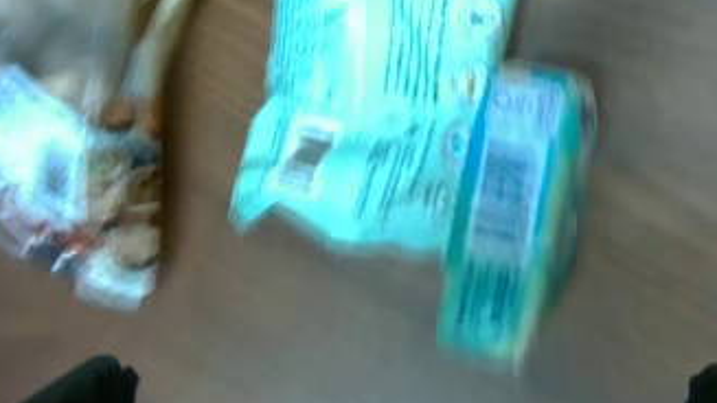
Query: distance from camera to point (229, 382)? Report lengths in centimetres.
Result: Roughly 27.4 cm
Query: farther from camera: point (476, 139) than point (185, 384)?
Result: No
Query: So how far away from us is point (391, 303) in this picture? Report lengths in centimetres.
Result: Roughly 24.7 cm
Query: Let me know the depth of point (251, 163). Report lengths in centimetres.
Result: Roughly 24.0 cm
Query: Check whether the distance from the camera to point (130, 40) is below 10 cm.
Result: No
